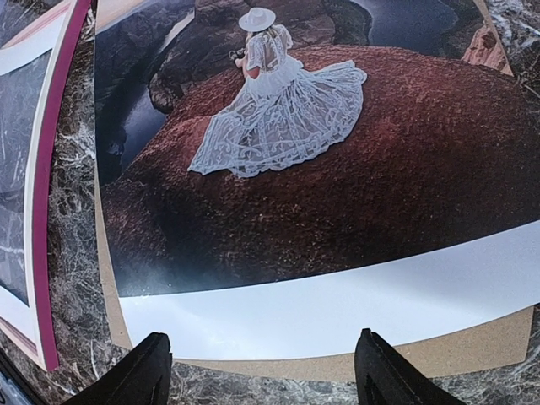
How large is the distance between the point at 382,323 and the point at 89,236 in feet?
0.756

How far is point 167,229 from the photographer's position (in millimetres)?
183

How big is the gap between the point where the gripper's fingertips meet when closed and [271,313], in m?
0.068

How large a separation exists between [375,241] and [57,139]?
294 millimetres

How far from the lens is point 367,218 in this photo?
0.476 ft

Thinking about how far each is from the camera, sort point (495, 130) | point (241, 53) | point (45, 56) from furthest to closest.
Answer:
point (45, 56) → point (241, 53) → point (495, 130)

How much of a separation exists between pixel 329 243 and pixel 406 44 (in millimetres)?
126

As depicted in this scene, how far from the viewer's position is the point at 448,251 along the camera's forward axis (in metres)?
0.130

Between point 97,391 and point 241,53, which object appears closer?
point 97,391

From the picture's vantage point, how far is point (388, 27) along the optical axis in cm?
14.2

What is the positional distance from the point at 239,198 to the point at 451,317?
14.1cm

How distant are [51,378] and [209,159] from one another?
34.8 centimetres

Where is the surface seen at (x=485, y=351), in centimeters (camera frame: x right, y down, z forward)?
(13.0, 8.7, 11.8)

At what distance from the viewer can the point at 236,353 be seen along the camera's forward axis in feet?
0.546

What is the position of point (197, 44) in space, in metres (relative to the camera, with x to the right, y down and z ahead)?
(-0.046, -0.113, 0.181)

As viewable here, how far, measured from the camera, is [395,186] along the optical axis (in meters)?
0.141

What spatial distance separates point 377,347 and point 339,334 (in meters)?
0.079

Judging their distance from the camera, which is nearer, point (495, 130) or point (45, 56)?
point (495, 130)

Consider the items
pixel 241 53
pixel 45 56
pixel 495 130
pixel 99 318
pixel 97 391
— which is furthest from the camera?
pixel 45 56

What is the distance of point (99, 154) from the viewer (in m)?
0.206

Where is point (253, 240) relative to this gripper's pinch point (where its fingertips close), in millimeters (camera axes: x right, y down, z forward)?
(-5, -31, 71)

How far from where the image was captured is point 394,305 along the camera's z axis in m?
0.138

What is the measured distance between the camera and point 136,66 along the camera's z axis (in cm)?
19.8

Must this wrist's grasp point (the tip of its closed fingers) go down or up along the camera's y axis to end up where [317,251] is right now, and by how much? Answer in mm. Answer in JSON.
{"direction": "up", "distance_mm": 26}

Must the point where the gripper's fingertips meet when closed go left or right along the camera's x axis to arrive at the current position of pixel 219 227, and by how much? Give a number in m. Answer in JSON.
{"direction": "left", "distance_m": 0.026}

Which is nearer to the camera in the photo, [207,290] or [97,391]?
[97,391]

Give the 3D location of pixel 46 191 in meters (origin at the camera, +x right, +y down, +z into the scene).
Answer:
(-0.216, -0.012, 0.235)
